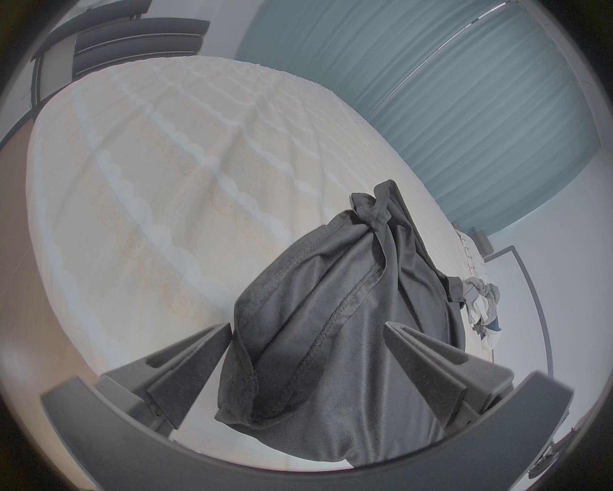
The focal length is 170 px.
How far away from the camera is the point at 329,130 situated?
35.9 cm

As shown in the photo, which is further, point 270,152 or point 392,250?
point 392,250

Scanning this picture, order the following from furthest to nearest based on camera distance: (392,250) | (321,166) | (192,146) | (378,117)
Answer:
(378,117)
(321,166)
(392,250)
(192,146)

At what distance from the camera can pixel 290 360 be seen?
100mm

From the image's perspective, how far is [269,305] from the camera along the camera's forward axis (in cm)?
11.3

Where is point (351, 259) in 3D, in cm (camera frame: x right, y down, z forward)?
(5.0, 1.5, 17.8)

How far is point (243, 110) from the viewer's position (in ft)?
0.67

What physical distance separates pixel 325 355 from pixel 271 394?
5.1 cm

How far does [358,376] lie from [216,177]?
223mm

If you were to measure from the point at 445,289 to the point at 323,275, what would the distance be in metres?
0.39

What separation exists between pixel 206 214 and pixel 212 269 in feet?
0.15

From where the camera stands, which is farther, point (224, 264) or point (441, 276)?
point (441, 276)

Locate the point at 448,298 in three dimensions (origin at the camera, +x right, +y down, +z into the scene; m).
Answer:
(0.355, 0.133, 0.324)

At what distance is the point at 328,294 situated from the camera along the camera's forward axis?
14.1 cm

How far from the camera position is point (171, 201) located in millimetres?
105

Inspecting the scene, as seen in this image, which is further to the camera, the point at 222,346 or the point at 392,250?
the point at 392,250

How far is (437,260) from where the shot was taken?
393 mm

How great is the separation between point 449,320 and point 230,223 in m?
0.46

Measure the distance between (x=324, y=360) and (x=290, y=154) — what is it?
23.7 cm

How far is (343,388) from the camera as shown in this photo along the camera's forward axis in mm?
109

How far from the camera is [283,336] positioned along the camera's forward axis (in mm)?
106

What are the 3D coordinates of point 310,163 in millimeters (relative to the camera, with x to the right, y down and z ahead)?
(7, -119, 225)

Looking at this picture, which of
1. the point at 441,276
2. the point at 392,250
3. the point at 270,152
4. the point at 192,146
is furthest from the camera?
the point at 441,276
